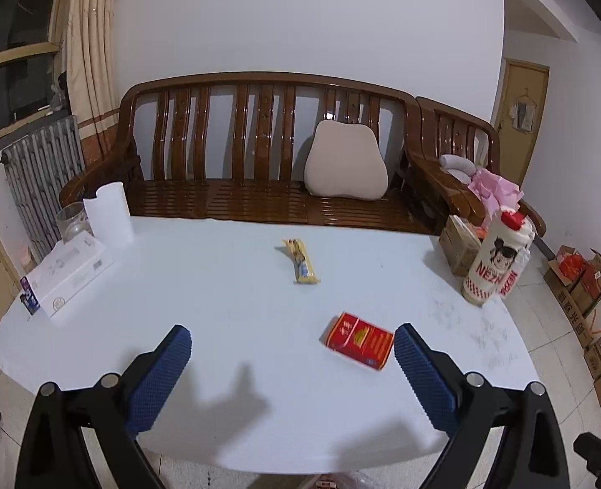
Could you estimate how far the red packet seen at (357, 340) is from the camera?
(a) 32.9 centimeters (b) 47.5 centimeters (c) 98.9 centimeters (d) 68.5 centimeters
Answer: (a)
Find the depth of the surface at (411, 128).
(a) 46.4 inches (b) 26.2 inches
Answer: (a)
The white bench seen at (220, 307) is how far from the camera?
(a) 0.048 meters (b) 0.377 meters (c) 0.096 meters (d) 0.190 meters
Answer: (b)
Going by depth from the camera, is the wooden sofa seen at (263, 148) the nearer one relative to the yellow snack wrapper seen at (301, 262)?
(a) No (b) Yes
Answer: (a)
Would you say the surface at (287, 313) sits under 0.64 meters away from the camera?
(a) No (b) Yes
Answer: (b)
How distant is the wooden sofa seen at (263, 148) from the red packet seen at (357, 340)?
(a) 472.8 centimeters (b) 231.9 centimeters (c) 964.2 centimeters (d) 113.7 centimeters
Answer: (d)
